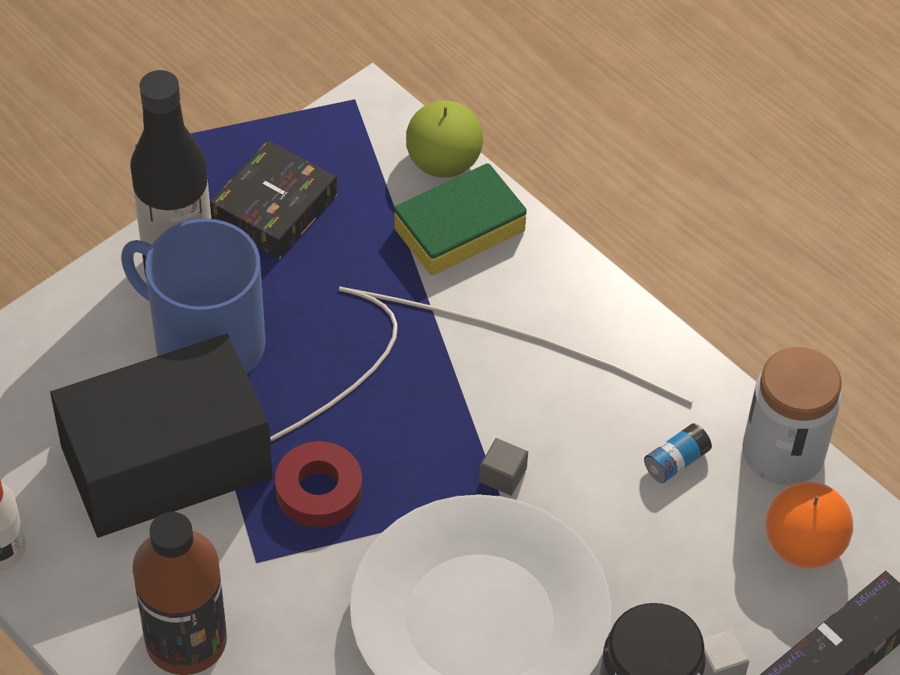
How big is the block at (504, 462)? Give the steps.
True span: about 3.7 cm
Opposite edges: (494, 487), (512, 445)
Span in pixels = sqrt((512 - 494)^2 + (487 - 445)^2) = 46 px
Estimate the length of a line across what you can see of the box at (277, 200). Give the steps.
True span: about 7.8 cm
Opposite edges: (241, 168), (307, 227)
Span in pixels = sqrt((307 - 241)^2 + (227 - 168)^2) = 89 px
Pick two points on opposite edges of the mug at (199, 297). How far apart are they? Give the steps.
True span: about 8.9 cm
Opposite edges: (149, 301), (262, 293)
Span in pixels = sqrt((262 - 149)^2 + (301 - 293)^2) = 113 px
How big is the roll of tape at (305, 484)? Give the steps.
True span: about 6.7 cm
Opposite edges: (275, 484), (361, 484)
Span in pixels = 361 - 275 = 86 px
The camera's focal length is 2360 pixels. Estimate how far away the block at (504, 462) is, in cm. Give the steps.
Depth = focal length * true span / span in pixels = 2360 * 3.7 / 46 = 189.8 cm
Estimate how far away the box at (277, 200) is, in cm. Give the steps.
Depth = focal length * true span / span in pixels = 2360 * 7.8 / 89 = 206.8 cm
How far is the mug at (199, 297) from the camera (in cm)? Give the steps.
Depth = focal length * true span / span in pixels = 2360 * 8.9 / 113 = 185.9 cm
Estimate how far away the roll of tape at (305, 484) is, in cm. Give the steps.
Depth = focal length * true span / span in pixels = 2360 * 6.7 / 86 = 183.9 cm
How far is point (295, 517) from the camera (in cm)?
184.2
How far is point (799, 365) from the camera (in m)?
1.82
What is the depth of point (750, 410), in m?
1.85
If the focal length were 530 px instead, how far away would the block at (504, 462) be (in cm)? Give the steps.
Depth = focal length * true span / span in pixels = 530 * 3.7 / 46 = 42.6 cm
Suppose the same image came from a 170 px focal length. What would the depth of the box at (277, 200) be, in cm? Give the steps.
Depth = focal length * true span / span in pixels = 170 * 7.8 / 89 = 14.9 cm
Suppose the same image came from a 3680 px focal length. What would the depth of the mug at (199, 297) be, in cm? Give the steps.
Depth = focal length * true span / span in pixels = 3680 * 8.9 / 113 = 289.8 cm
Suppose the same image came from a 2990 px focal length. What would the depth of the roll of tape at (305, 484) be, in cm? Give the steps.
Depth = focal length * true span / span in pixels = 2990 * 6.7 / 86 = 232.9 cm
